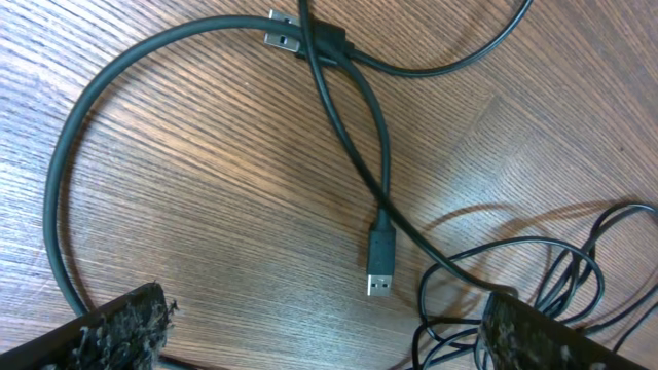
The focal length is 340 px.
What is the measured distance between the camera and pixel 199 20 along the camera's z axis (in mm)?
114

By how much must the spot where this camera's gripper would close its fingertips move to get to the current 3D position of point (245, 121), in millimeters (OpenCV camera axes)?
(-33, -60, 40)

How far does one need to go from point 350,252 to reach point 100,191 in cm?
11.7

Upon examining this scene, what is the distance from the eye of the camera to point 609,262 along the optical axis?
26.0cm

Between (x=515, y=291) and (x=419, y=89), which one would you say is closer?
(x=419, y=89)

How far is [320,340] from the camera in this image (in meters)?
0.198

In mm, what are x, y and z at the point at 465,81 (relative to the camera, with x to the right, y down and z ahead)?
(65, -50, 159)

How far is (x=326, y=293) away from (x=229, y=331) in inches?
2.15

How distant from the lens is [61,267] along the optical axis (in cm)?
13.3

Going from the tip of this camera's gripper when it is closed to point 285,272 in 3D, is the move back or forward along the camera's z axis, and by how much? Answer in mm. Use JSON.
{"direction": "forward", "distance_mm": 76}

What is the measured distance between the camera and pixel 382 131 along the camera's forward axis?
0.153 meters

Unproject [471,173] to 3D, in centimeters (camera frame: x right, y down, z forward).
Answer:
(7.7, -0.7, 18.2)

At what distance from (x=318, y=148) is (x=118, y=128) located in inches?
3.08

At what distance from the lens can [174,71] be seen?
12.1cm

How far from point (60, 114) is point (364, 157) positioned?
0.393 feet

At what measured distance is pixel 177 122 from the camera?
0.128 metres

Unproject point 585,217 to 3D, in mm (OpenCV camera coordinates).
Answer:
(177, 22, 229)

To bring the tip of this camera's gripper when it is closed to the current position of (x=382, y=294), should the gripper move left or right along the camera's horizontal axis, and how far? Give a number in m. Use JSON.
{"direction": "right", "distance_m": 0.030}

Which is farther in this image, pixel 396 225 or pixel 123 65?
pixel 396 225

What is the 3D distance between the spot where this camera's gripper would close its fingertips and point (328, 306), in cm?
10.0

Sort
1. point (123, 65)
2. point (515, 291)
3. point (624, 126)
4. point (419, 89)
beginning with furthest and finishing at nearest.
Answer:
point (515, 291) > point (624, 126) > point (419, 89) > point (123, 65)

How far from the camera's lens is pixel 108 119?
0.396 feet

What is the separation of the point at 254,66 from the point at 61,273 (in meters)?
0.114

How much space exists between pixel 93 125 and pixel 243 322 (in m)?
0.116

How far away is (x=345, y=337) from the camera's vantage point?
203 millimetres

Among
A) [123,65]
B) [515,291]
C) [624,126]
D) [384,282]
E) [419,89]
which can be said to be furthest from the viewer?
[515,291]
